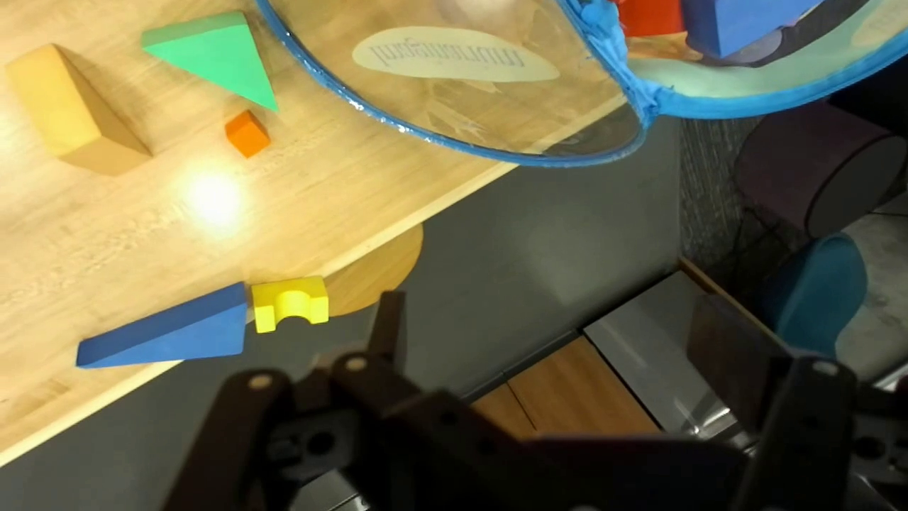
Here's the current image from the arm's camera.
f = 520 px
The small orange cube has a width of 3.0cm.
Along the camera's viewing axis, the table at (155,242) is 48.3cm out.
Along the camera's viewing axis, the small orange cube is 43.6cm out.
